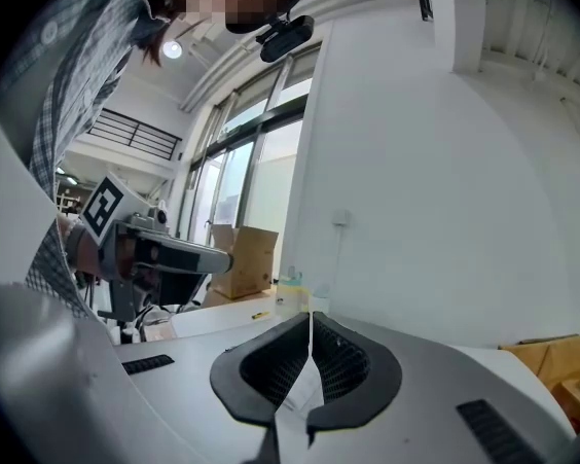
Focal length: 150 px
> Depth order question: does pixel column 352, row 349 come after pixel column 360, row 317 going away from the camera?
No.
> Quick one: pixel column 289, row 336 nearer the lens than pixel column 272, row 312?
Yes.
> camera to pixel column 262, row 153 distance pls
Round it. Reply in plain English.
The camera is 195cm from pixel column 262, row 153.
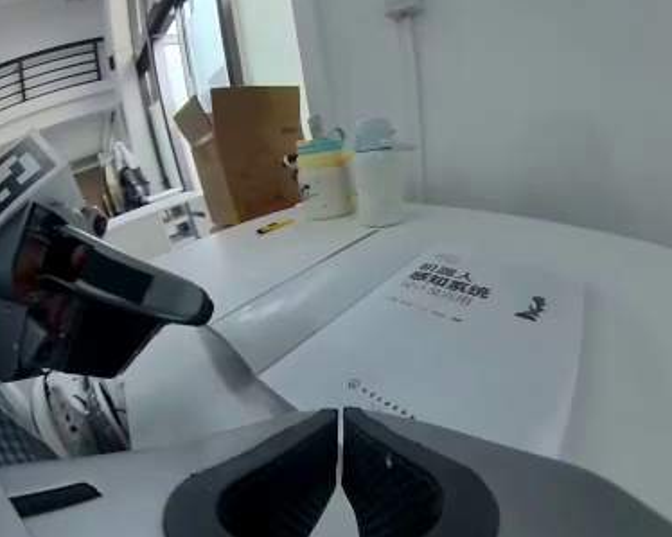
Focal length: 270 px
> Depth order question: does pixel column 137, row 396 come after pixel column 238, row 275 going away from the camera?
No.
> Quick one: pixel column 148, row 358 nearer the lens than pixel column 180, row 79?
Yes.
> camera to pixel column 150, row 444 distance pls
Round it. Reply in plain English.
The camera is 14cm from pixel column 150, row 444.
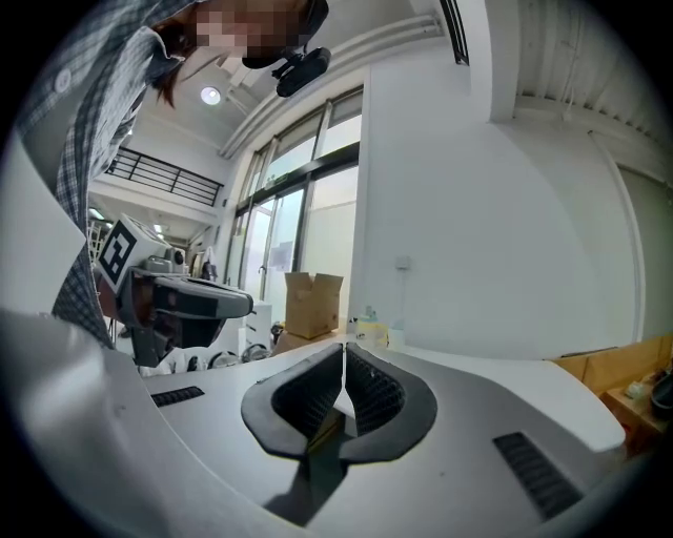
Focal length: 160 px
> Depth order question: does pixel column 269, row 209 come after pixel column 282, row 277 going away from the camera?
Yes.
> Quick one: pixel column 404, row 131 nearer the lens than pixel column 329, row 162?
Yes.
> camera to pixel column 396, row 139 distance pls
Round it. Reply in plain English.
The camera is 112cm from pixel column 396, row 139.
